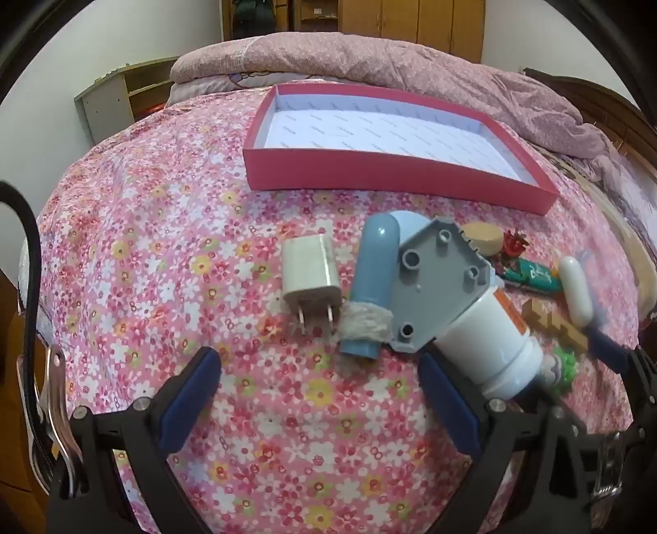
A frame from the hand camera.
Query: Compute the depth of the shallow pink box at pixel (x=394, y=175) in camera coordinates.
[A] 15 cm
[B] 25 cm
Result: [A] 15 cm
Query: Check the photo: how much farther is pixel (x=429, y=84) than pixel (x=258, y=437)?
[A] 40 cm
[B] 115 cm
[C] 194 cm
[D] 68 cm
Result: [A] 40 cm
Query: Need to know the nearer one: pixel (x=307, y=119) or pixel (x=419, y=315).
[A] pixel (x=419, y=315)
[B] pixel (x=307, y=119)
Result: [A] pixel (x=419, y=315)
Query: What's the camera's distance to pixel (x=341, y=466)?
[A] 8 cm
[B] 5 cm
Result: [A] 8 cm
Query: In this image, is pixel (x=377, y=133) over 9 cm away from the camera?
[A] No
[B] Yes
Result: [B] Yes
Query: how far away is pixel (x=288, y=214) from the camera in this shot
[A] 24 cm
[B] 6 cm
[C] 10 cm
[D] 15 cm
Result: [D] 15 cm
